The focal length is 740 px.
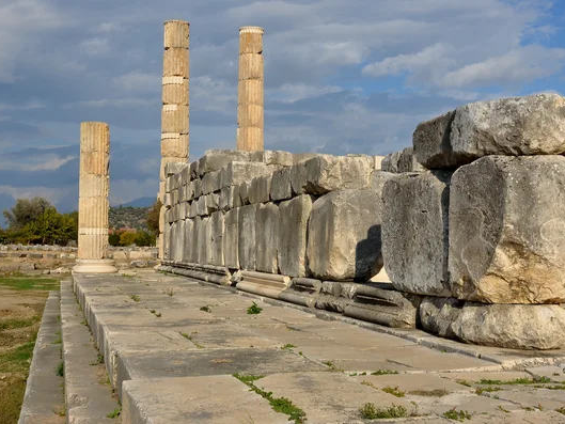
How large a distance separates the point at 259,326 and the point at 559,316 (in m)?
2.75

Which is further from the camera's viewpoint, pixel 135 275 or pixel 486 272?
pixel 135 275

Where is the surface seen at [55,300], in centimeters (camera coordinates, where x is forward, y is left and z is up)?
(1363, 415, -162)

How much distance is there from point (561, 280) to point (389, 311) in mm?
1739

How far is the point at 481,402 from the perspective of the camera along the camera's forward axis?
364cm

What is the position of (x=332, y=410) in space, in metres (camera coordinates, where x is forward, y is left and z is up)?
(3.30, -0.22, -0.88)

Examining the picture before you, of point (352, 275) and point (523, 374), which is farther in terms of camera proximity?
point (352, 275)

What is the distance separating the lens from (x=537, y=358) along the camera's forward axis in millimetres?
4828

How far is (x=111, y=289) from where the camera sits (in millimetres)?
11572

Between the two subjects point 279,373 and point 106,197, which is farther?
point 106,197

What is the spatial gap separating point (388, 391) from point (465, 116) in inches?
104

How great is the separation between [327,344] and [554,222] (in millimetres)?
1865

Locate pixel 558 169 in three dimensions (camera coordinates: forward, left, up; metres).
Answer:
(5.22, -1.94, 0.30)

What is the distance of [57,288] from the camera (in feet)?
59.4

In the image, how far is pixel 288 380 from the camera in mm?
3945

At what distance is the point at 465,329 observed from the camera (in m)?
5.47

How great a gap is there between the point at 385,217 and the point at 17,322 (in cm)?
722

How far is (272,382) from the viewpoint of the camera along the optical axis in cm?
388

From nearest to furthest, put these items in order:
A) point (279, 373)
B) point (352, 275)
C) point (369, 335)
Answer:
point (279, 373), point (369, 335), point (352, 275)

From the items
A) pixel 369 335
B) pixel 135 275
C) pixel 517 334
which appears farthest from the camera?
pixel 135 275

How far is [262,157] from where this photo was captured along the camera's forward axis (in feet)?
46.3

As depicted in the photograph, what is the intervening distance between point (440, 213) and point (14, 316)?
346 inches

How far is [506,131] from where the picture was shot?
538 centimetres
